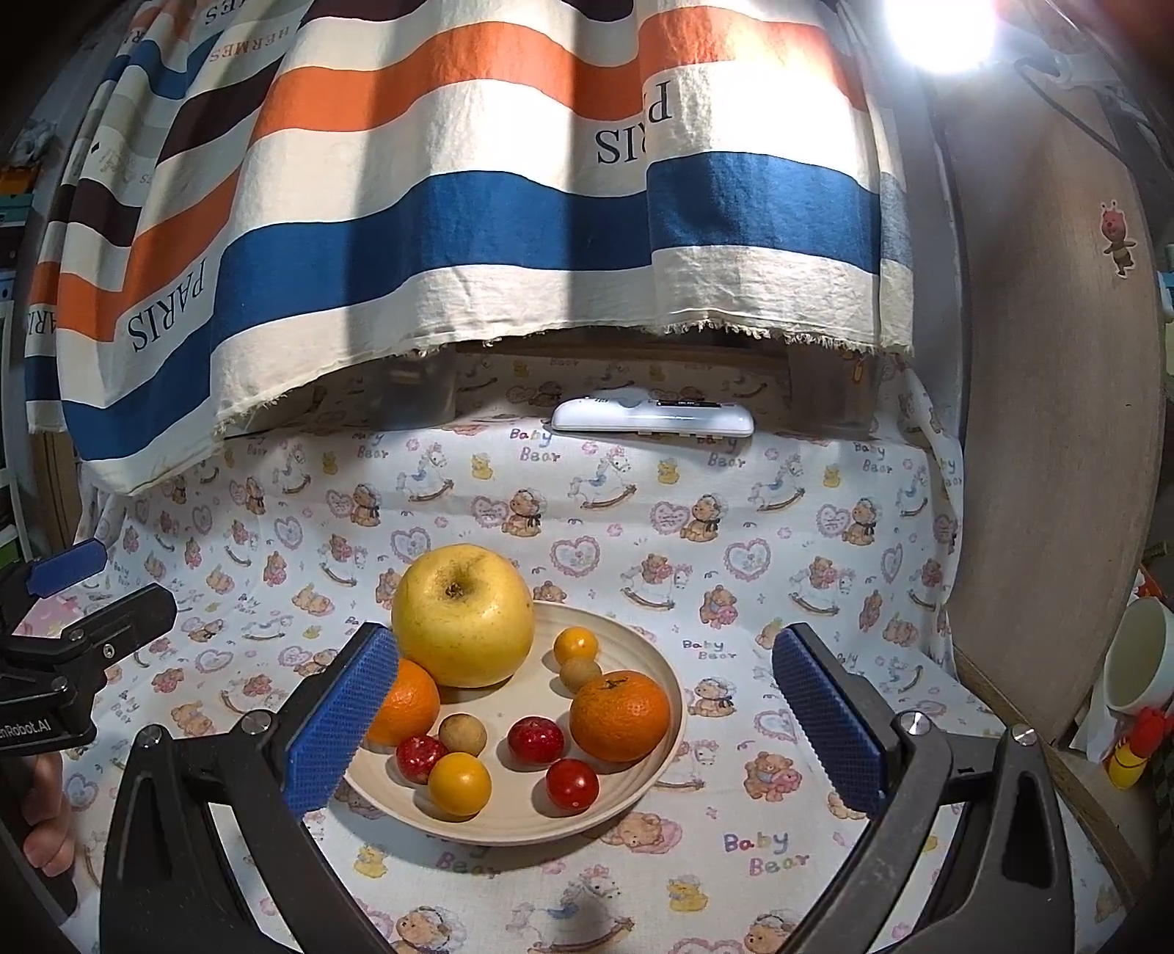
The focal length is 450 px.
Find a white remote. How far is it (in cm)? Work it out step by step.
Pixel: (654, 421)
Endpoints: (554, 408), (752, 416)
Span in pixels = √((752 - 554)² + (416 - 408)²) = 198 px
Real span ≈ 13.7 cm
Distance = focal length × real span / span in pixels = 450 × 13.7 / 198 = 31.1 cm
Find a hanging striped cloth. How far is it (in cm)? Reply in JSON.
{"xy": [470, 220], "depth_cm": 22.6}
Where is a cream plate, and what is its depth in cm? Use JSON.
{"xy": [520, 812], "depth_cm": 16.6}
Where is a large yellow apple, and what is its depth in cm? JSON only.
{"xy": [464, 615], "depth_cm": 22.4}
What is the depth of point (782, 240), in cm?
21.1
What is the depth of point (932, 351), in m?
0.295
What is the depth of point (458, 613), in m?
0.224
